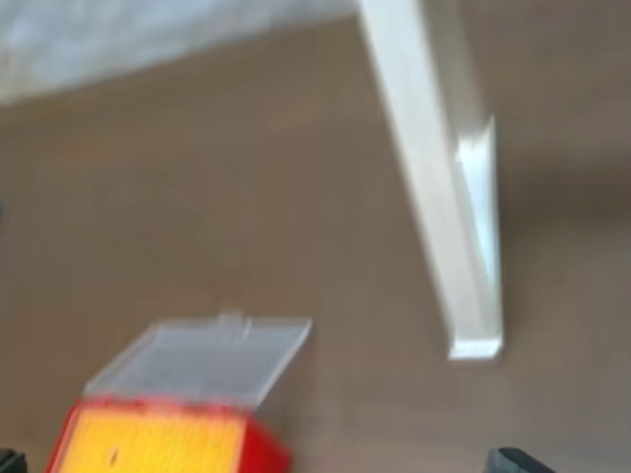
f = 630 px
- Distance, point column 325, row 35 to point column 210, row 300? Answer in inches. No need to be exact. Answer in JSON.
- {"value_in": 11}
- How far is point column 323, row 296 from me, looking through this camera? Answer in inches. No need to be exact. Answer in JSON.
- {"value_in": 16}
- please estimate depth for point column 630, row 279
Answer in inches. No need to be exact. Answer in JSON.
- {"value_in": 14}
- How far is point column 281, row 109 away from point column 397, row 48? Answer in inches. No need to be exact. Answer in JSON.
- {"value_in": 12}
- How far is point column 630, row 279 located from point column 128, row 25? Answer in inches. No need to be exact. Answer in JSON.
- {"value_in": 20}
